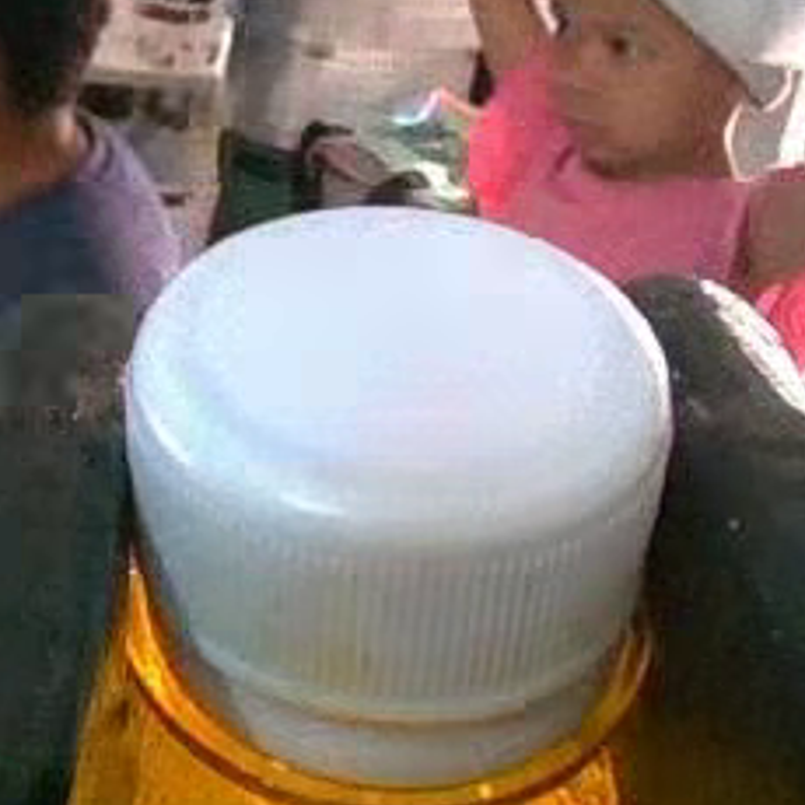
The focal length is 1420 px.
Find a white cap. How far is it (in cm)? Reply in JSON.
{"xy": [393, 477], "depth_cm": 6.3}
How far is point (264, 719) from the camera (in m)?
0.068
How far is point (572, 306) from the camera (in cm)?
7.4
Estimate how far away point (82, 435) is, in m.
0.070
